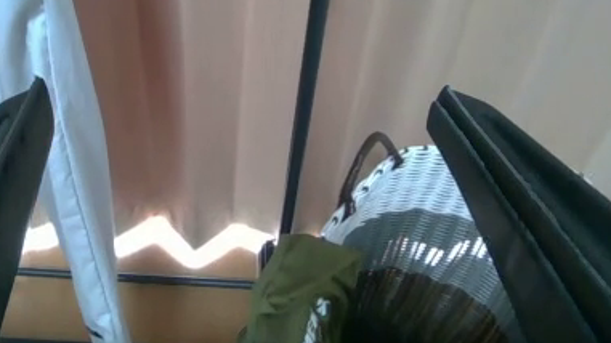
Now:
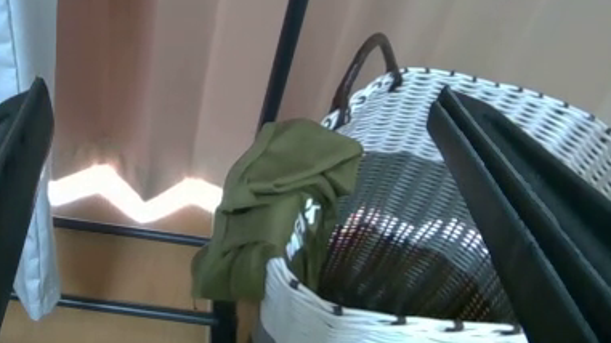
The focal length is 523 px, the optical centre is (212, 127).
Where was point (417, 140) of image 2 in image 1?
[427, 198]
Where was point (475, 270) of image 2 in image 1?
[492, 302]
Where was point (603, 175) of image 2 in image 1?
hidden
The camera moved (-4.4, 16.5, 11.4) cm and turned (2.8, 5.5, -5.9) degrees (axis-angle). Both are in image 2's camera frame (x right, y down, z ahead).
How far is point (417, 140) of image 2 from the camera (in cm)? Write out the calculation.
Match in image 1: (427, 198)
Lens distortion: small
Without the rotation = (427, 198) rotated by (-2.8, -5.5, 5.9) degrees = (363, 240)
Disparity in y = 240 − 140 = 100 px
Pixels from centre = 240 − 127 = 113 px
Depth = (focal length × move down − pixels from centre × move ahead) ÷ disparity = (523 × 16.5 − 113 × 11.4) ÷ 100 = (8629.5 − 1288.2) ÷ 100 = 7341.3 ÷ 100 = 73.4 cm
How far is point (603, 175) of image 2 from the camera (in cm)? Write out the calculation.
Match in image 1: hidden, so can't triangulate
Estimated depth ≈ 60.0 cm
